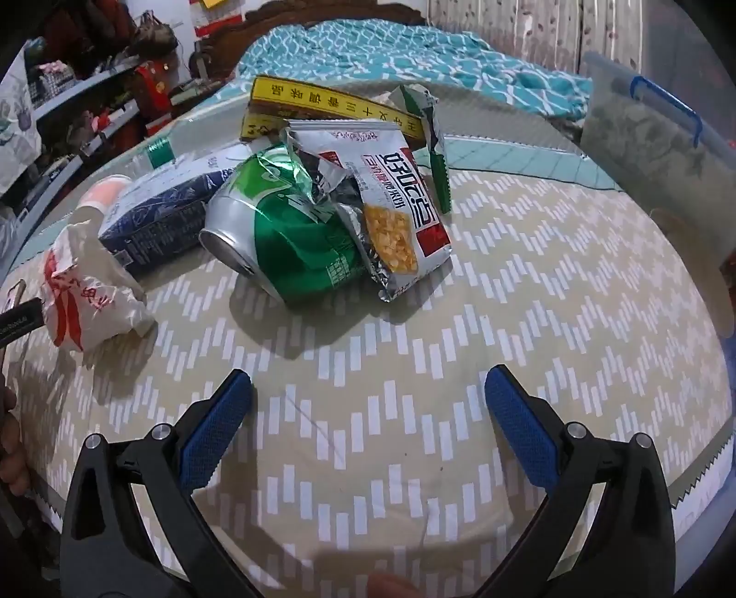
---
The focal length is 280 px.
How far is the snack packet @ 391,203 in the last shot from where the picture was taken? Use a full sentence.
The estimated depth of the snack packet @ 391,203 in the last shot from the camera is 10.7 centimetres.
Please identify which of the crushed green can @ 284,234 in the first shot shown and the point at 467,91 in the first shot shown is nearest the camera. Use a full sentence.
Of the crushed green can @ 284,234 in the first shot shown and the point at 467,91 in the first shot shown, the lower depth value goes to the crushed green can @ 284,234 in the first shot shown.
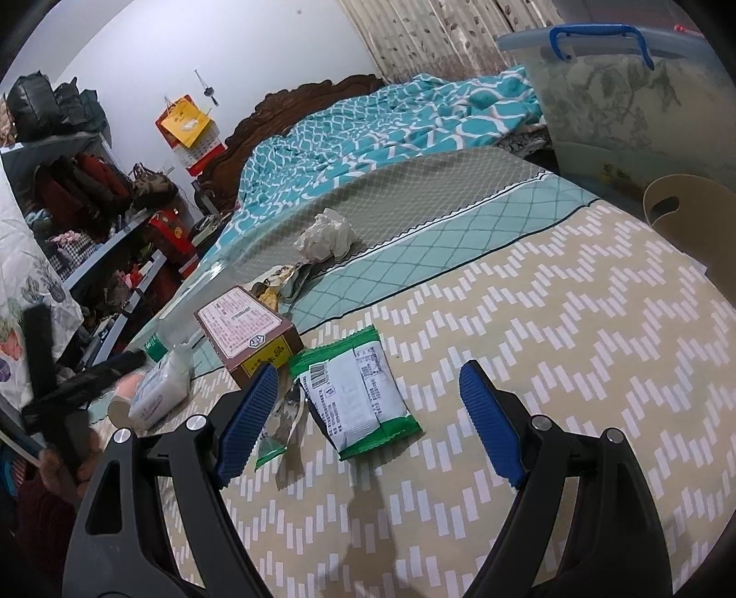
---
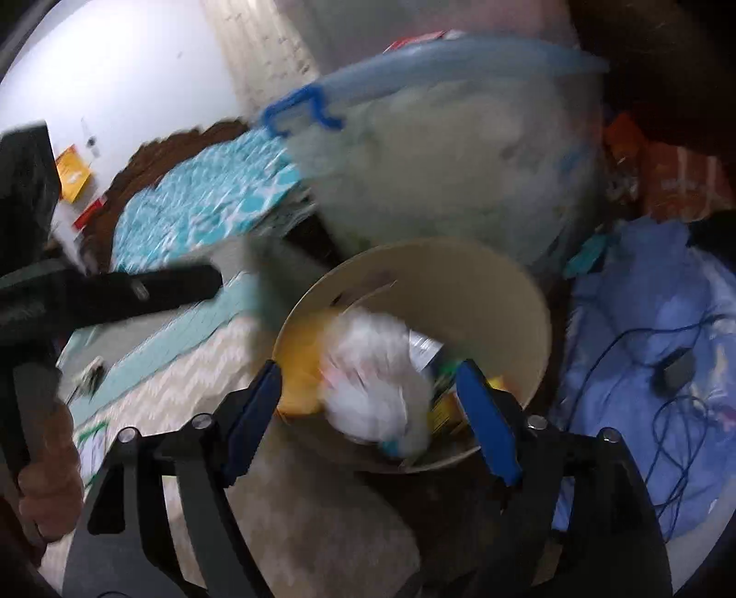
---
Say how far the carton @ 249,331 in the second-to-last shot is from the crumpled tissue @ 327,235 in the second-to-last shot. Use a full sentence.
A straight line from the carton @ 249,331 in the second-to-last shot to the crumpled tissue @ 327,235 in the second-to-last shot would be 14.0 centimetres long.
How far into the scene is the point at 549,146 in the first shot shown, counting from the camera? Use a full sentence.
The camera is separated from the point at 549,146 in the first shot shown by 25.0 centimetres.
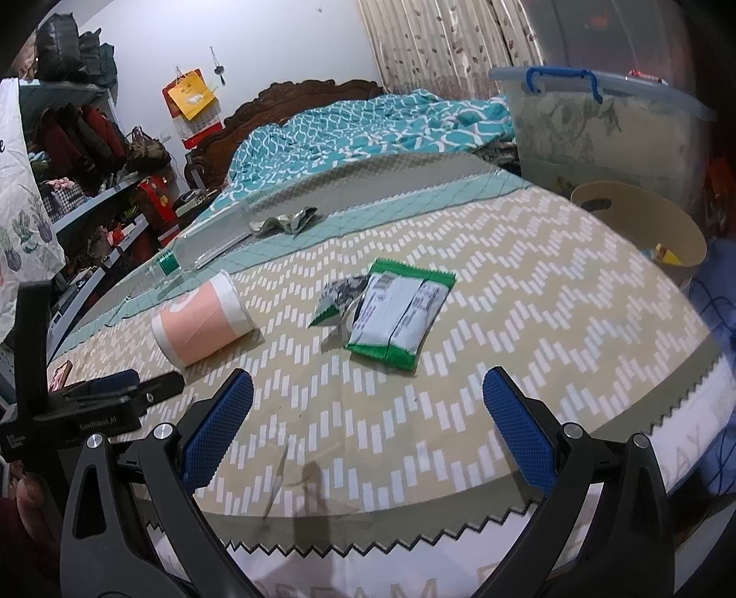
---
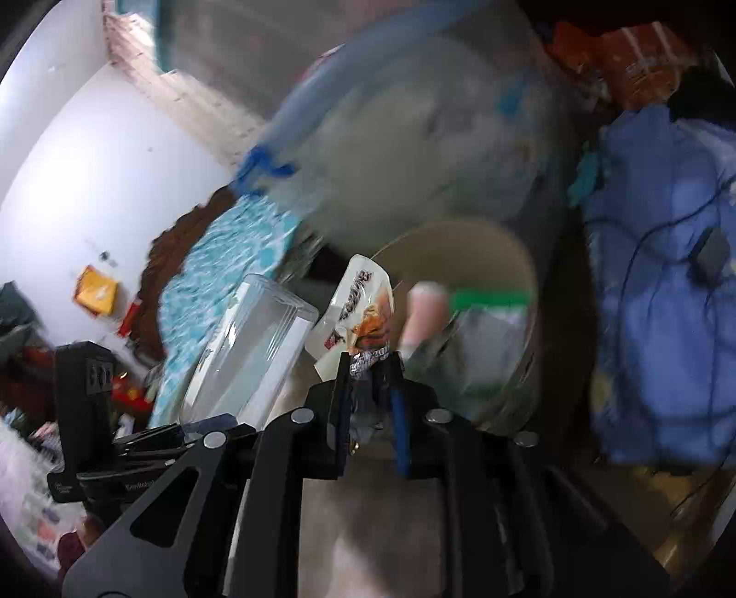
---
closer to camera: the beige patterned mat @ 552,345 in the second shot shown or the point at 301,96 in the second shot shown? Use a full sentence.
Looking at the beige patterned mat @ 552,345 in the second shot shown and the point at 301,96 in the second shot shown, what sits nearer the lens is the beige patterned mat @ 552,345 in the second shot shown.
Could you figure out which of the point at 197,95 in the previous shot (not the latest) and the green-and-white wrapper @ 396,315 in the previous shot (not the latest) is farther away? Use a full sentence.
Of the point at 197,95 in the previous shot (not the latest) and the green-and-white wrapper @ 396,315 in the previous shot (not the latest), the more remote from the camera is the point at 197,95 in the previous shot (not the latest).
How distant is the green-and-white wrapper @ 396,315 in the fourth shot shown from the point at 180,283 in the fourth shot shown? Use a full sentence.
The Euclidean distance from the point at 180,283 in the fourth shot shown to the green-and-white wrapper @ 396,315 in the fourth shot shown measures 36.7 centimetres.
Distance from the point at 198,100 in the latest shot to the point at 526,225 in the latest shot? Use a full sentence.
The straight-line distance between the point at 526,225 in the latest shot and the point at 198,100 in the latest shot is 217.1 centimetres.
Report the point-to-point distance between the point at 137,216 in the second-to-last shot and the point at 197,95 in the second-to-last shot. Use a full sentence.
In the real scene, the point at 137,216 in the second-to-last shot and the point at 197,95 in the second-to-last shot are separated by 110.0 centimetres, point to point.
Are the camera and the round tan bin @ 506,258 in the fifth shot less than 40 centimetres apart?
yes
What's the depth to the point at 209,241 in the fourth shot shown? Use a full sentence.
The distance between the camera and the point at 209,241 in the fourth shot shown comes out to 39.5 centimetres.
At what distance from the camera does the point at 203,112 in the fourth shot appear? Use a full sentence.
The point at 203,112 in the fourth shot appears at a camera distance of 170.5 centimetres.
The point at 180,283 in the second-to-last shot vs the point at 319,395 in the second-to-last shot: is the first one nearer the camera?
no
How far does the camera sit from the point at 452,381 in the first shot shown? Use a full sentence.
Along the camera's viewing axis, the point at 452,381 in the first shot shown is 9.8 centimetres out.
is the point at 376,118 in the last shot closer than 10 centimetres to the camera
no
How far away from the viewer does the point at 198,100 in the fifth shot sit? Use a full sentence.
The distance between the lens and the point at 198,100 in the fifth shot is 136.9 centimetres.
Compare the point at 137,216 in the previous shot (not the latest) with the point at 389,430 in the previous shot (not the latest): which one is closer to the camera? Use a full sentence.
Weighing the point at 137,216 in the previous shot (not the latest) against the point at 389,430 in the previous shot (not the latest) for camera distance, the nearer is the point at 389,430 in the previous shot (not the latest).
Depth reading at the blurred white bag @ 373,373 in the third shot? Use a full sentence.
The distance from the camera to the blurred white bag @ 373,373 in the third shot is 15.5 centimetres.
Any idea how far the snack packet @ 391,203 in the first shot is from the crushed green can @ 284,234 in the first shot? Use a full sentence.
From the snack packet @ 391,203 in the first shot to the crushed green can @ 284,234 in the first shot it is 4.5 centimetres.
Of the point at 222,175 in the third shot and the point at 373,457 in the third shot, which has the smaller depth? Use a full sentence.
Of the point at 222,175 in the third shot and the point at 373,457 in the third shot, the camera is closer to the point at 373,457 in the third shot.
